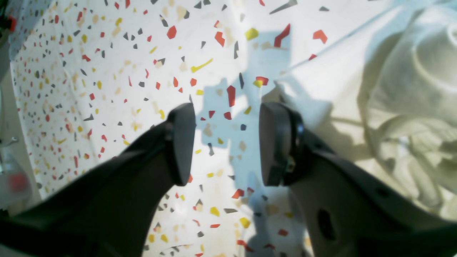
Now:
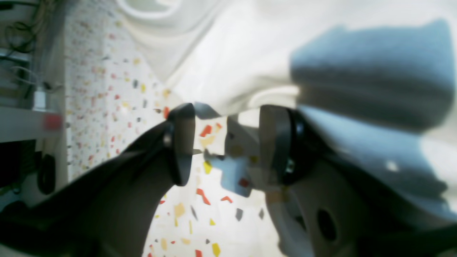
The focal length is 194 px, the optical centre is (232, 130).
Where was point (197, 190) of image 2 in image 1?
[237, 241]
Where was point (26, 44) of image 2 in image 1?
out of view
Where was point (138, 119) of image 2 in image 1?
hidden
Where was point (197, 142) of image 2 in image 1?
[230, 203]
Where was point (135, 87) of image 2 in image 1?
hidden
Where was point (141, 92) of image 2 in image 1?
hidden
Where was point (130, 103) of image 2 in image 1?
hidden
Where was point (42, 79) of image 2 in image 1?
out of view
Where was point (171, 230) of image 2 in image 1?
out of view
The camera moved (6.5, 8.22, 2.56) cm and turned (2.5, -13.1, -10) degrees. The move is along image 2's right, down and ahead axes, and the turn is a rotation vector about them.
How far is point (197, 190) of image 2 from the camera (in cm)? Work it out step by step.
In image 1: (237, 241)
Lens distortion: small
Corrected for the turn = (237, 241) rotated by (-2.5, 13.1, 10) degrees = (262, 258)
Shift in y = 258 - 190 = 68 px
Pixels from centre = 258 - 130 = 128 px
Depth = (focal length · move down - pixels from centre · move ahead) / shift = (194 · 8.22 - 128 · 2.56) / 68 = (1594.68 - 327.68) / 68 = 1267 / 68 = 18.6 cm
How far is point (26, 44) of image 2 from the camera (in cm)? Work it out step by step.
In image 1: out of view, so can't triangulate
Depth by eye ≈ 82.1 cm
